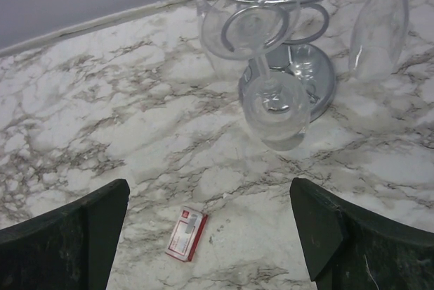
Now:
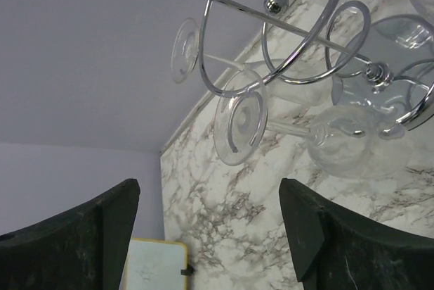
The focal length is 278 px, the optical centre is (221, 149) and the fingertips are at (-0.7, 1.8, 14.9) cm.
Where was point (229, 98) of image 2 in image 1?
[232, 2]
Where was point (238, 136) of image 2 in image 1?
[237, 37]
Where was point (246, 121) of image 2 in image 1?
[256, 26]
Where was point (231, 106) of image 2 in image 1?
[233, 9]
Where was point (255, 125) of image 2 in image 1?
[269, 35]
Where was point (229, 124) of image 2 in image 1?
[226, 22]
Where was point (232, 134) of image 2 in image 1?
[227, 31]
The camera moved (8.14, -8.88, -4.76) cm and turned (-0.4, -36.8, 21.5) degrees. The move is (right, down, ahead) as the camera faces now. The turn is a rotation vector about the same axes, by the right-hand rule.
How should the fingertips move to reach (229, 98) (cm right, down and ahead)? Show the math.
In image 1: (232, 2)
Lens distortion: small
With the camera's turn undone = (232, 2) rotated by (0.4, 36.8, -21.5) degrees = (364, -60)
Parallax in y = -60 - 98 = -158 px
Pixels from centre = -60 - 149 = -209 px
Depth = (focal length * move down - pixels from centre * move ahead) / parallax = (278 * (-8.88) - (-209) * (-4.76)) / (-158) = (-2468.64 - 994.84) / (-158) = -3463.48 / (-158) = 21.9 cm
Right of the camera = (x - centre x) * depth / focal length = (229 - 221) * 21.9 / 278 = 0.6 cm
Down from the camera = (y - centre y) * depth / focal length = (98 - 149) * 21.9 / 278 = -4.0 cm
From the fingertips = (right, down, depth) - fingertips = (0.6, -4.0, 21.9) - (-0.7, 1.8, 14.9) = (1.3, -5.8, 7.0) cm
Is that point where the fingertips would close? no
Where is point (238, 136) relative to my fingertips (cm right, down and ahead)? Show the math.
In image 1: (237, 37)
Lens distortion: small
With the camera's turn undone = (237, 37) rotated by (0.4, 36.8, -21.5) degrees = (388, -28)
Parallax in y = -28 - 136 = -164 px
Pixels from centre = -28 - 149 = -177 px
Depth = (focal length * move down - pixels from centre * move ahead) / parallax = (278 * (-8.88) - (-177) * (-4.76)) / (-164) = (-2468.64 - 842.52) / (-164) = -3311.16 / (-164) = 20.2 cm
Right of the camera = (x - centre x) * depth / focal length = (238 - 221) * 20.2 / 278 = 1.2 cm
Down from the camera = (y - centre y) * depth / focal length = (136 - 149) * 20.2 / 278 = -0.9 cm
From the fingertips = (right, down, depth) - fingertips = (1.2, -0.9, 20.2) - (-0.7, 1.8, 14.9) = (1.9, -2.7, 5.3) cm
Is that point where the fingertips would close? no
